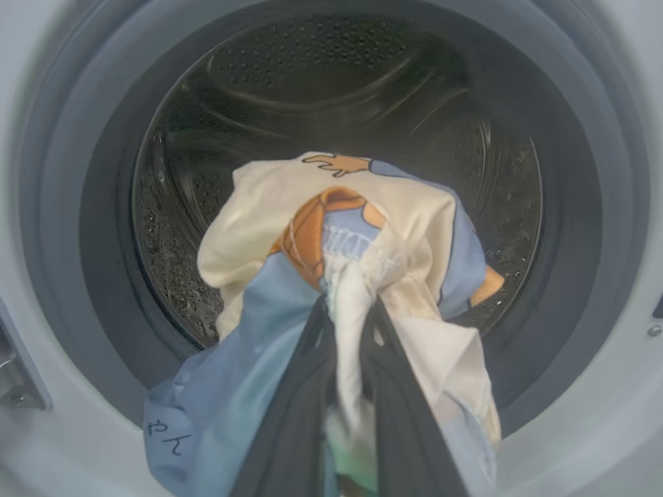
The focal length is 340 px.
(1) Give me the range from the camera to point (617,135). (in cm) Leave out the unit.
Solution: 14.1
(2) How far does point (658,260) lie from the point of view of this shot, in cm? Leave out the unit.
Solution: 17.3
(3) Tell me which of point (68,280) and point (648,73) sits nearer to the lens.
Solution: point (648,73)
